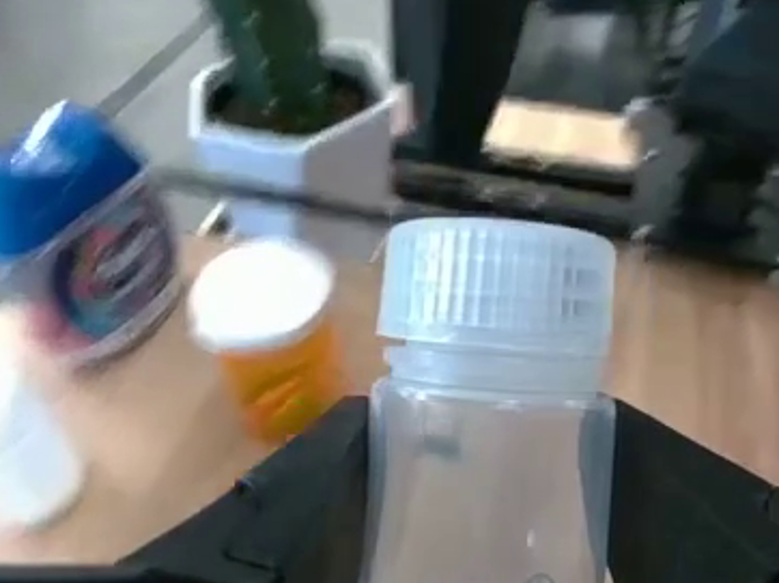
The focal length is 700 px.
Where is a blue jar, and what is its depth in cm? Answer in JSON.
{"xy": [72, 220], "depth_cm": 24.3}
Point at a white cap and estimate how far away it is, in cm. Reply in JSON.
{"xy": [498, 285], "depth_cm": 9.2}
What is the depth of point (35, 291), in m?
0.24
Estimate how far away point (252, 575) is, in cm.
5.6
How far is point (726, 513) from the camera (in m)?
0.07
